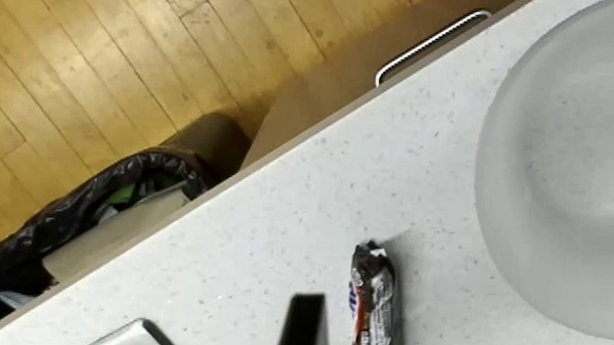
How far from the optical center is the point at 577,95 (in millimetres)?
451

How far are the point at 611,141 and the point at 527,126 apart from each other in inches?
2.86

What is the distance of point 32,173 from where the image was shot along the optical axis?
4.698ft

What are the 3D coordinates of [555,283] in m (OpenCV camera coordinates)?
(0.156, 0.069, 0.454)

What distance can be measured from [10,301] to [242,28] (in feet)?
1.985

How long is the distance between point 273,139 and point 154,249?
45.1cm

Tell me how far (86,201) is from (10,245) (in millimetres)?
105

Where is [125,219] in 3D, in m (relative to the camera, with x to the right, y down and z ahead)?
(-0.206, 0.056, 0.888)

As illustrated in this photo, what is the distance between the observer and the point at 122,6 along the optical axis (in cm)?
133.4

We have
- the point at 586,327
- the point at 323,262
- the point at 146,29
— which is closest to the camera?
the point at 586,327

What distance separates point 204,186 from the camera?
34.02 inches

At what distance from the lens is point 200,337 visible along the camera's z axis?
519 millimetres

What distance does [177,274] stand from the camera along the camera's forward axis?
509mm

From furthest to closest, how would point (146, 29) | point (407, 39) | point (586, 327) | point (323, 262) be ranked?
point (146, 29) > point (407, 39) > point (323, 262) > point (586, 327)

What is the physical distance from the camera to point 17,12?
135.7cm

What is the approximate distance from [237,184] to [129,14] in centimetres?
92.2

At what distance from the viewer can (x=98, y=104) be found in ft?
4.543

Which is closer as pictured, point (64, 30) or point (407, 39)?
point (407, 39)

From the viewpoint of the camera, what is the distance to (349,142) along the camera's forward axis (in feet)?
1.576

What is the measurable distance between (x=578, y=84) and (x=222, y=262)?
0.834 feet

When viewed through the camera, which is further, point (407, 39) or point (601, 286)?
point (407, 39)

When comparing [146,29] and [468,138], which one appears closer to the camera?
[468,138]

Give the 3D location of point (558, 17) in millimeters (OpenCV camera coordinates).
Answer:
(151, -93, 448)
